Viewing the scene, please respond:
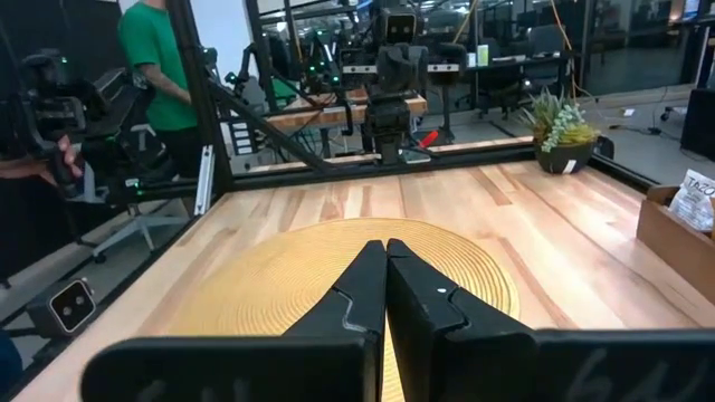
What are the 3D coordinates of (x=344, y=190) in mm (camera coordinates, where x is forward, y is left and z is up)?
(713, 22, 15)

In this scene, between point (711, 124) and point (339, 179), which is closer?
point (339, 179)

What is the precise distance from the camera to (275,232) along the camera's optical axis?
568mm

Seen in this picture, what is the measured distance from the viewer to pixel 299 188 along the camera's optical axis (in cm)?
75.7

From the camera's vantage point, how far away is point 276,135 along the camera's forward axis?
2.414ft

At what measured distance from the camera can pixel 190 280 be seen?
46.2 centimetres

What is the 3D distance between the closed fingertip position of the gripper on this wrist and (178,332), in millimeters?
343

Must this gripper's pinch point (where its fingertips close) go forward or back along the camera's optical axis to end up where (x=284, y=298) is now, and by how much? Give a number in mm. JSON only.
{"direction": "forward", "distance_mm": 291}

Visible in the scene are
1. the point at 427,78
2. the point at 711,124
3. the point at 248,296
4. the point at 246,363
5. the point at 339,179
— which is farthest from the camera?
the point at 711,124

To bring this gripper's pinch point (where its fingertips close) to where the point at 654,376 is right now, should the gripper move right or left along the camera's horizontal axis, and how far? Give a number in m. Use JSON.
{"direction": "right", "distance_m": 0.018}

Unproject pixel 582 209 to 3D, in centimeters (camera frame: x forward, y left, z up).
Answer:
(51.2, -32.2, -1.6)

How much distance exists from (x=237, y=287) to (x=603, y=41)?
5.198 m

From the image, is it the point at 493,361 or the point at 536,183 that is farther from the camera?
the point at 536,183

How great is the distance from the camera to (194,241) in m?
0.574

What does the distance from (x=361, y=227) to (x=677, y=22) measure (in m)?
5.239

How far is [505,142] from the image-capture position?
2.863 feet

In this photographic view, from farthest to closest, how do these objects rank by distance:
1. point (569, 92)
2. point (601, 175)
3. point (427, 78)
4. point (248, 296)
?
1. point (569, 92)
2. point (601, 175)
3. point (427, 78)
4. point (248, 296)

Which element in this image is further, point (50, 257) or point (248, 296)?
point (50, 257)

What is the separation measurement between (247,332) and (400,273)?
1.033 ft

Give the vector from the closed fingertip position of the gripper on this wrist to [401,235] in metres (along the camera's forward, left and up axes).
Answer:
(0.395, -0.053, -0.032)

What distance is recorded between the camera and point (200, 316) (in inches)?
15.22

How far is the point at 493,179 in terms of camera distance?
0.664 metres

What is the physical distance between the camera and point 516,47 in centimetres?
427.0

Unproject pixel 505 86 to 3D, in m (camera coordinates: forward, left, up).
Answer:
(4.487, -1.855, 1.384)

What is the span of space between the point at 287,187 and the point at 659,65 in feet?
17.071

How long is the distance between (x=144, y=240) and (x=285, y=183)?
7.552ft

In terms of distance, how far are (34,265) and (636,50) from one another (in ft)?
20.042
